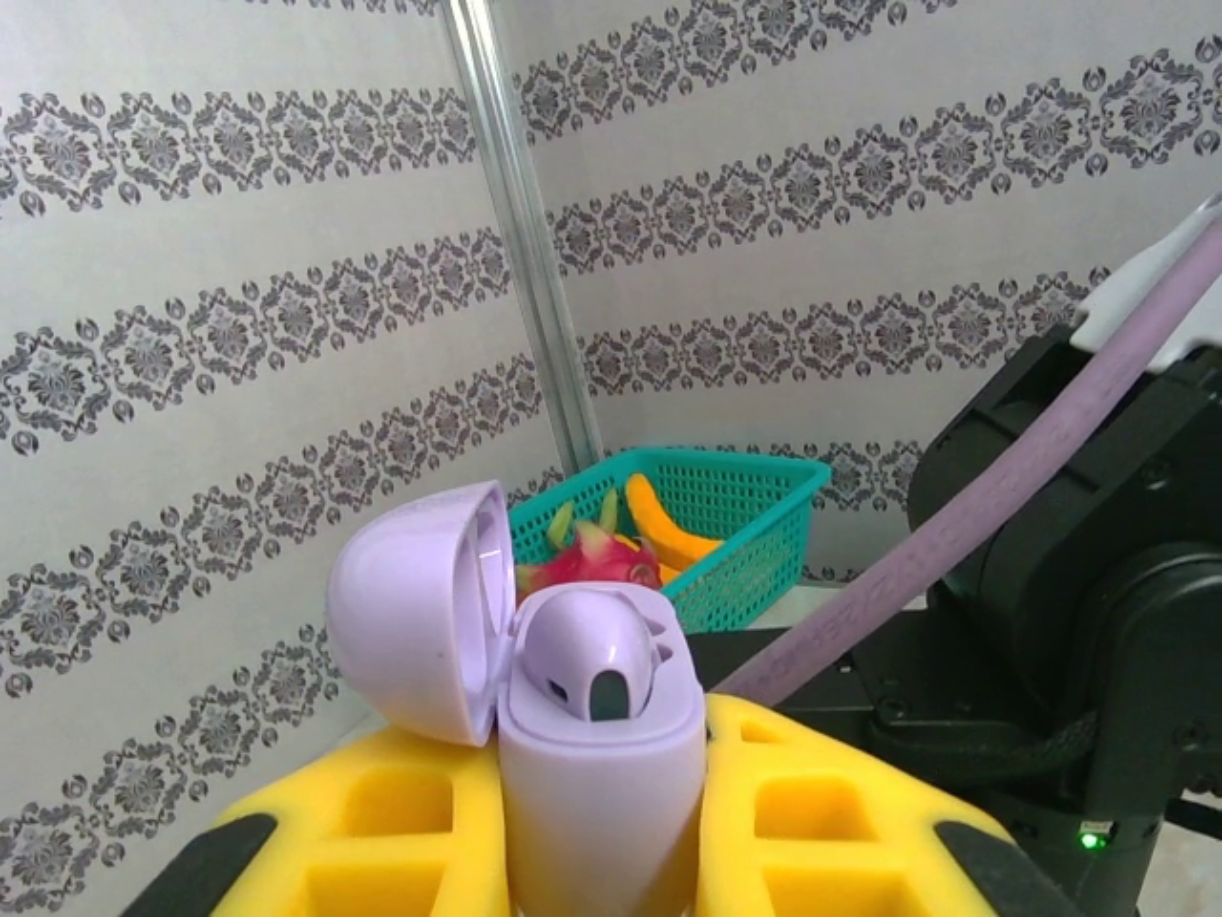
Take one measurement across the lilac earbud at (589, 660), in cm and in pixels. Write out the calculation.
Actual size ≈ 1.2 cm
Edge pixels: (589, 591), (589, 719)
Size in pixels = 719 − 591 = 128 px
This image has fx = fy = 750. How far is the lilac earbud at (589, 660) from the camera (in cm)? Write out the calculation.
Depth = focal length × actual size ÷ size in pixels = 750 × 1.2 ÷ 128 = 7.0 cm
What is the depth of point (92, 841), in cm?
48.0
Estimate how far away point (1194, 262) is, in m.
0.150
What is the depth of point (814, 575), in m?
0.769
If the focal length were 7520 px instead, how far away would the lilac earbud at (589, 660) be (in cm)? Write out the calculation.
Depth = focal length × actual size ÷ size in pixels = 7520 × 1.2 ÷ 128 = 70.5 cm
